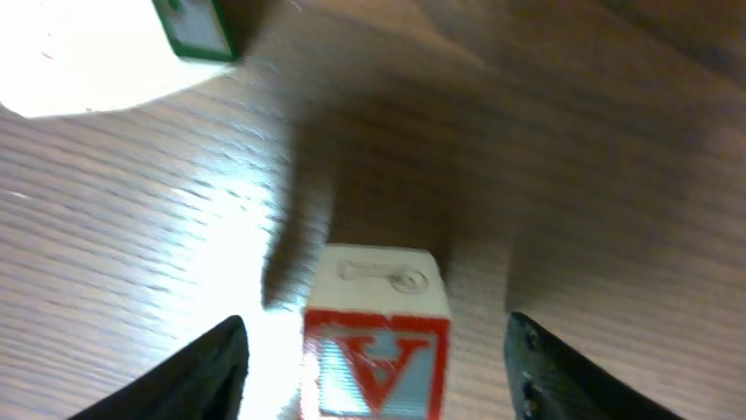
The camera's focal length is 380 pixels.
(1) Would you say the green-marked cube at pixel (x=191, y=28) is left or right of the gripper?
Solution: left
